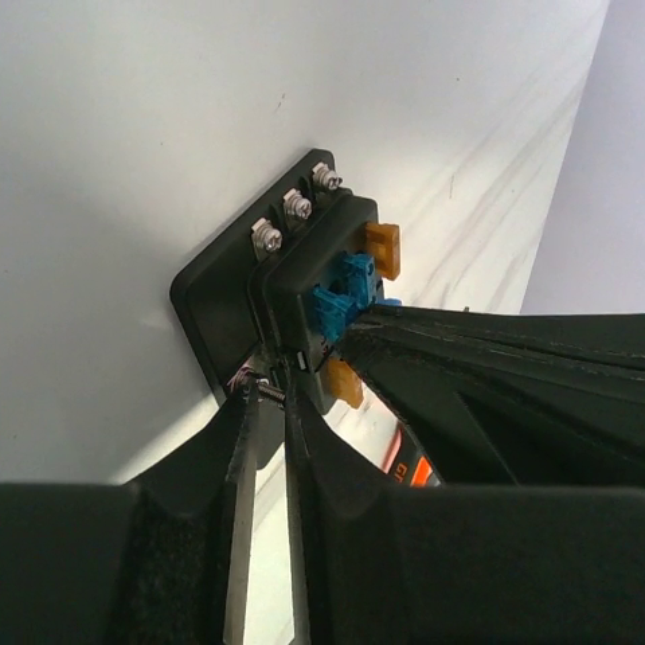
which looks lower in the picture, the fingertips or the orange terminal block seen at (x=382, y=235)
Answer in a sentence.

The fingertips are lower in the picture.

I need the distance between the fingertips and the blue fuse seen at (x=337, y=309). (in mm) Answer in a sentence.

The distance separating the blue fuse seen at (x=337, y=309) from the fingertips is 34 millimeters.

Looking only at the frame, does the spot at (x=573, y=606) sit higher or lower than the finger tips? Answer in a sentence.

The spot at (x=573, y=606) is lower in the frame.

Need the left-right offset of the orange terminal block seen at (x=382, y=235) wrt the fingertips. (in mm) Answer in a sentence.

With respect to the gripper tips, the lateral displacement of the orange terminal block seen at (x=382, y=235) is 38 millimeters right.

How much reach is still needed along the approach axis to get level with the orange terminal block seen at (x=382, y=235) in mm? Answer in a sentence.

In the pointing direction, the distance still to close between the jaws and the orange terminal block seen at (x=382, y=235) is 33 millimeters.

